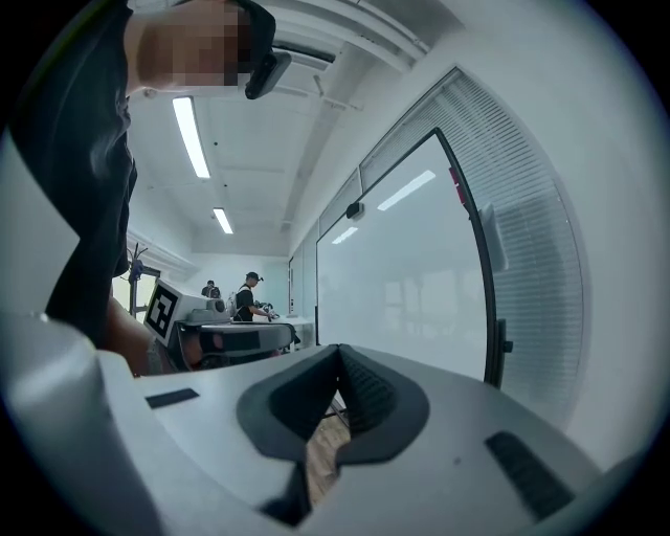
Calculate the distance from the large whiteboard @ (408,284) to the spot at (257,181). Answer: Looks like 336.2 centimetres.
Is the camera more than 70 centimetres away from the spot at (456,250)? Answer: no
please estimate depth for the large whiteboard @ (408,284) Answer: It's roughly 50.0 centimetres from the lens.
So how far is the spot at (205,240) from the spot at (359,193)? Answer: Looks like 488.4 centimetres.
